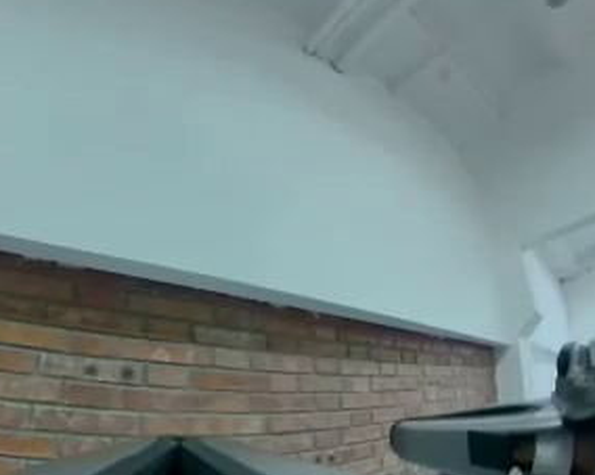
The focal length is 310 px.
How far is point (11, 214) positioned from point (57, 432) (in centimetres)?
45.8

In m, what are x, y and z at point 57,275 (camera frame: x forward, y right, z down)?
(0.557, -0.518, 0.071)

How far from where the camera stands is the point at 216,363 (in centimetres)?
74.7

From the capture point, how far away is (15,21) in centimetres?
58.7

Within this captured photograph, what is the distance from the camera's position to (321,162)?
1188 mm

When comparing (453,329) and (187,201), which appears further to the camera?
(453,329)

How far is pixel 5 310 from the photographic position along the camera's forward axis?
1.470 feet

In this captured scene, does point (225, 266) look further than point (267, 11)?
No

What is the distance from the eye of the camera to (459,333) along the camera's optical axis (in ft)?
4.901

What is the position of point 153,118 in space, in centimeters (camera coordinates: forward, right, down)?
(75.6, -35.0, -32.5)

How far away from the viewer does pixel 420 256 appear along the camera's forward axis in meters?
1.446

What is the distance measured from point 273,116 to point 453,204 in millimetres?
1492

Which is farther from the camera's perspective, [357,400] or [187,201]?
[357,400]

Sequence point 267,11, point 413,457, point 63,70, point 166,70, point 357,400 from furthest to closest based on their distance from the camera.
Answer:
point 267,11 → point 357,400 → point 166,70 → point 63,70 → point 413,457

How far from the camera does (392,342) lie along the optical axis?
1312mm

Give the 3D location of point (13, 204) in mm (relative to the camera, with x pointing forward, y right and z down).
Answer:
(437, -514, -86)

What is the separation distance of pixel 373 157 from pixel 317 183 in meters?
0.526

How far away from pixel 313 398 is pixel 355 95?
150.2 cm

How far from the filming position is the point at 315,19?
1789mm

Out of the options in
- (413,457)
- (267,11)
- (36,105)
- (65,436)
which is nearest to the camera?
(413,457)

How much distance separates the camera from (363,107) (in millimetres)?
1729

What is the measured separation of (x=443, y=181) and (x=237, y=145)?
166.8cm

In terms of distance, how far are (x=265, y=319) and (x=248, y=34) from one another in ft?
3.920
